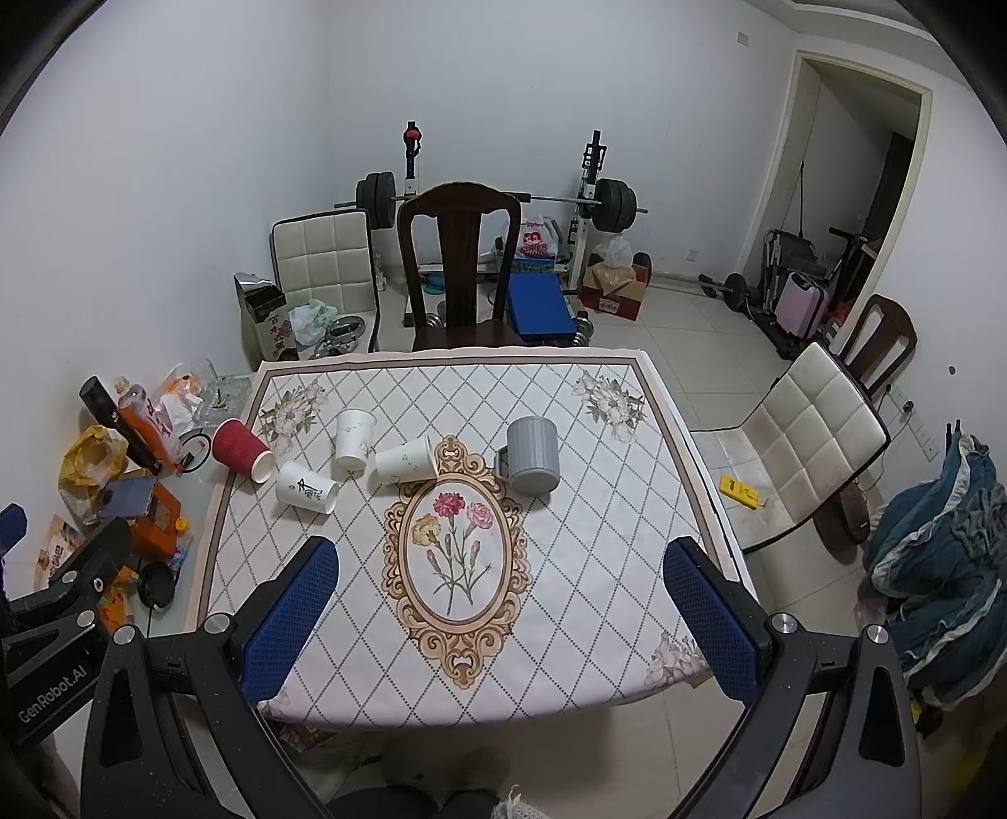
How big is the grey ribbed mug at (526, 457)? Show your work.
True size ≈ 12.4 cm
Opposite edges: (526, 416), (526, 495)
Size in pixels = 495 − 416 = 79 px
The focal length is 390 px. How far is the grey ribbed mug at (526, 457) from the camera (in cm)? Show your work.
Depth = focal length × true size ÷ size in pixels = 390 × 12.4 ÷ 79 = 61.2 cm
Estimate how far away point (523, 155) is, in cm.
188.9
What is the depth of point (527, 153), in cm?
187.6
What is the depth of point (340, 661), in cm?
42.5
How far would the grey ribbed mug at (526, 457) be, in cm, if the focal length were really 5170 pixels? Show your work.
Depth = focal length × true size ÷ size in pixels = 5170 × 12.4 ÷ 79 = 811.5 cm
